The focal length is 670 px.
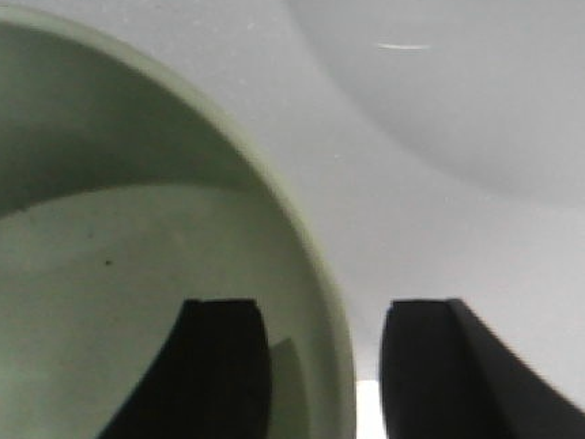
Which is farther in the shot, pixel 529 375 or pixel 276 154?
pixel 276 154

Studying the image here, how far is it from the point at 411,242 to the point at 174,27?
8.0cm

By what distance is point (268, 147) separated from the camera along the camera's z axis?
0.167m

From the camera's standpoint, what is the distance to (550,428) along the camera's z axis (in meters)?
0.078

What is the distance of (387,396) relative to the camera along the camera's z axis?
0.095 meters

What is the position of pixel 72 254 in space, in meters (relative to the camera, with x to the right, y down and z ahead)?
(-0.053, 0.008, 0.165)

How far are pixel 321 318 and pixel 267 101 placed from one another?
59 millimetres

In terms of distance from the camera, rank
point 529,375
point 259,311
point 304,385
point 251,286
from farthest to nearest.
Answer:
point 251,286, point 304,385, point 259,311, point 529,375

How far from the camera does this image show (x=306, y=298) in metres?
0.146

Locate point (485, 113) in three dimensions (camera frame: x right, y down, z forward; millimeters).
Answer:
(49, -27, 169)

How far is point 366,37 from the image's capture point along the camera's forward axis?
0.167 metres

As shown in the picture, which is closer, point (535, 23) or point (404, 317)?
point (404, 317)

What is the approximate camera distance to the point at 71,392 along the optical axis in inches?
6.60

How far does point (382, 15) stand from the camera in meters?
0.166

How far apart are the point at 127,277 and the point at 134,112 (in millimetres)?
44

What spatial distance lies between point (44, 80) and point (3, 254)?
0.053 meters

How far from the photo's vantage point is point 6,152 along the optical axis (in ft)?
0.483

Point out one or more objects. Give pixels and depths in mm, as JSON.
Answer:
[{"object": "green bowl", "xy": [55, 268], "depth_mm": 165}]
